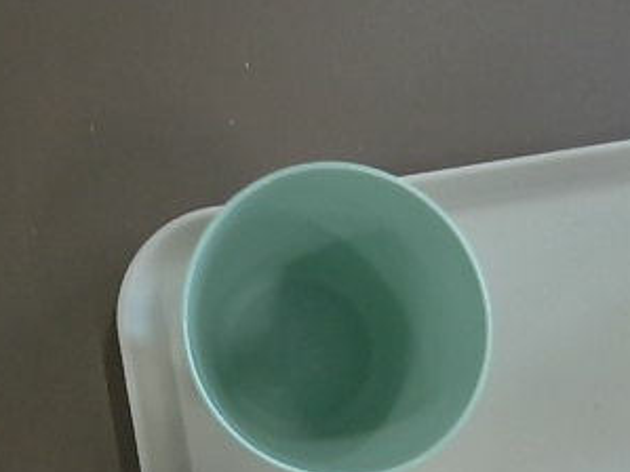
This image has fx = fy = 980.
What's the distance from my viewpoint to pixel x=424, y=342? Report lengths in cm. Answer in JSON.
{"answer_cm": 28.0}
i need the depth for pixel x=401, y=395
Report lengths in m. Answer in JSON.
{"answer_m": 0.284}
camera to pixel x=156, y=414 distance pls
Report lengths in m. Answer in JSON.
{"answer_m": 0.306}
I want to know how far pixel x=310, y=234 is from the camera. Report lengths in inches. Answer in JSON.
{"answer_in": 11.5}
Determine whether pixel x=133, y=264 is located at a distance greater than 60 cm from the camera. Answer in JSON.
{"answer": false}
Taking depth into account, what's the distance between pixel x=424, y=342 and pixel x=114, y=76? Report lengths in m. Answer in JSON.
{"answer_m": 0.138}
